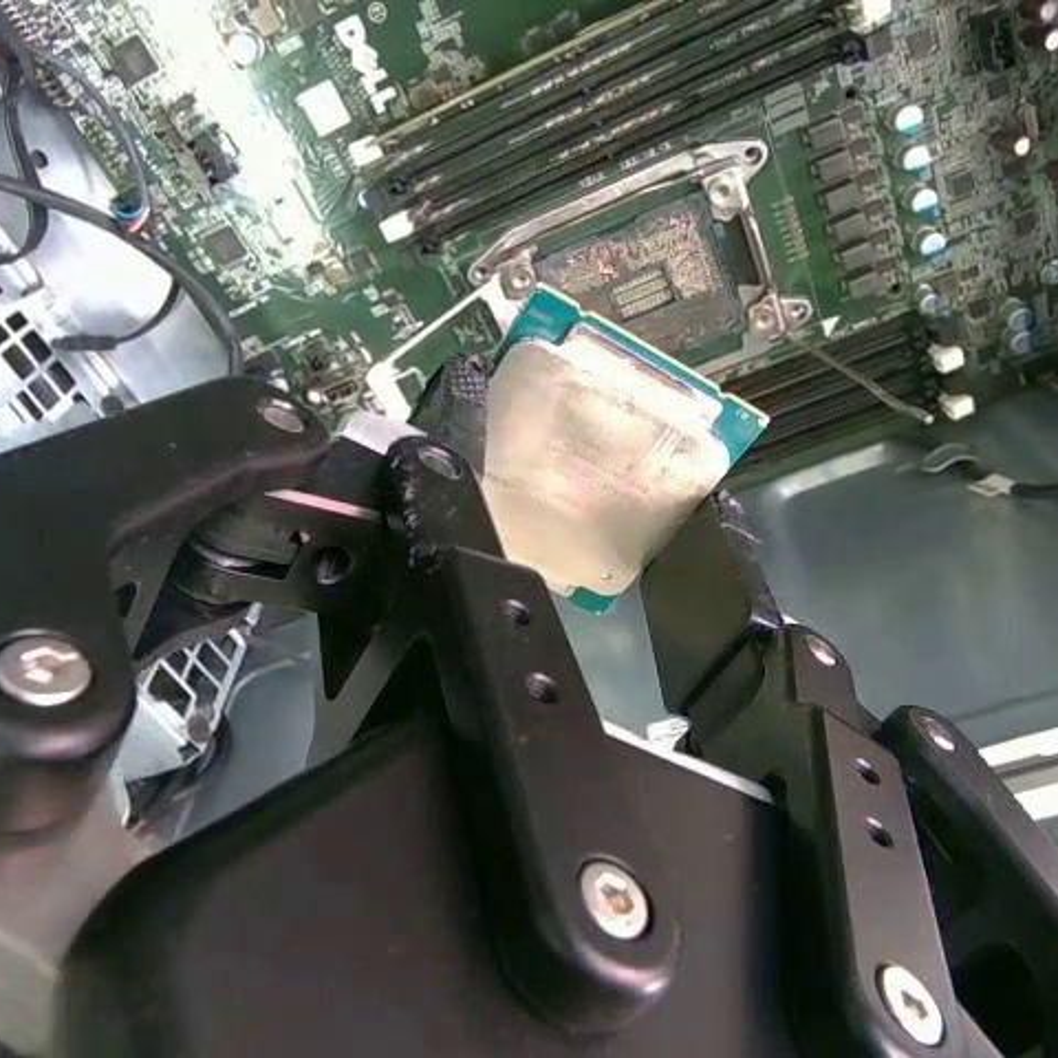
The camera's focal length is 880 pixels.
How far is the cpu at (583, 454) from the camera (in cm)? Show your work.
Actual size ~ 4.1 cm
Opposite edges: (485, 393), (684, 517)
Size in the image = sqrt((684 - 485)**2 + (517 - 393)**2) = 234 px
Distance = focal length * actual size / size in the image = 880 * 4.1 / 234 = 15.4 cm
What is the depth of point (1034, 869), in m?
0.092
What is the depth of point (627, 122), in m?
0.265
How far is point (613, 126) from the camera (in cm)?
26.6
